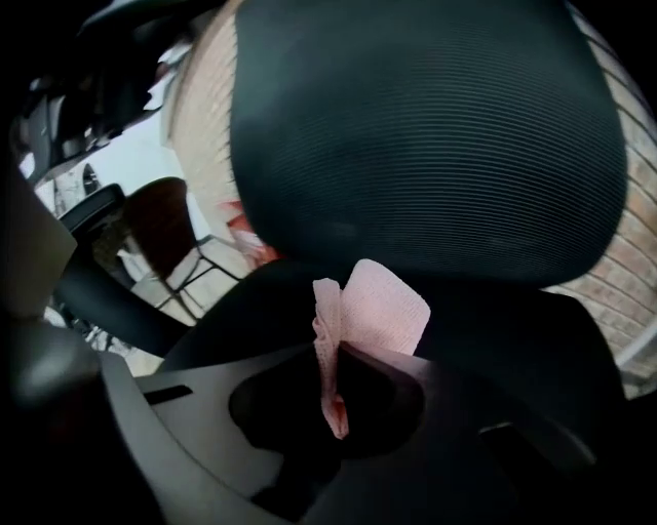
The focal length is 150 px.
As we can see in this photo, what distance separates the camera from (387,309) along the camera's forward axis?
0.128 meters

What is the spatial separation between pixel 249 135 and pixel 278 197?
75 millimetres

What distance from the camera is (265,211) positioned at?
178 millimetres

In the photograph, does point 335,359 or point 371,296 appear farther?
point 371,296

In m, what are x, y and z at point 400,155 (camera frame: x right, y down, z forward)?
(0.052, -0.081, 0.099)

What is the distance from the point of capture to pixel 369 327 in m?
0.125

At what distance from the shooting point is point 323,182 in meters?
0.133

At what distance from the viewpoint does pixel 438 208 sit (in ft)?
0.362

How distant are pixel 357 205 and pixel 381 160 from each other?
0.044 metres

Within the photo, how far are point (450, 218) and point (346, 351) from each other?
0.132 metres

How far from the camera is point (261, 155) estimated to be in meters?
0.134

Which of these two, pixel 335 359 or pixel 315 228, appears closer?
pixel 335 359

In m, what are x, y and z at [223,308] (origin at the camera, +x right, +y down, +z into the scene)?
(-0.138, 0.059, 0.167)

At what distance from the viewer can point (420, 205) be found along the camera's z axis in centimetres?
11.5

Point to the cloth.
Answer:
[382, 303]

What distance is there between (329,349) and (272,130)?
19.4 centimetres

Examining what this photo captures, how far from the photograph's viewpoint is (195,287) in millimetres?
928

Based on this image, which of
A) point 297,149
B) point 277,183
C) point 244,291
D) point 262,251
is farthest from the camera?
point 262,251
